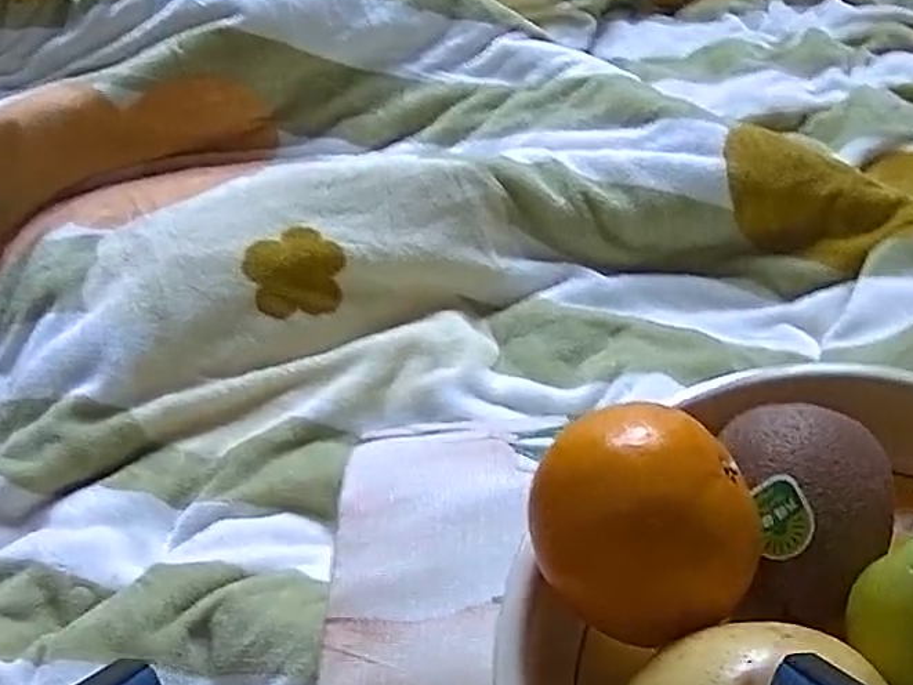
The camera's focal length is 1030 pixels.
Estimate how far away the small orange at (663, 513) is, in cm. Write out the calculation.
Real size ~ 4.9 cm
Endpoints: (539, 566), (743, 480)
Size in pixels = sqrt((743 - 539)**2 + (566 - 480)**2) = 221 px
Depth = focal length * real size / size in pixels = 1030 * 4.9 / 221 = 22.8 cm
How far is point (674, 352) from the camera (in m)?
0.60
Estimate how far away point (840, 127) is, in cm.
77.8
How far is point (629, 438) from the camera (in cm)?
22.9
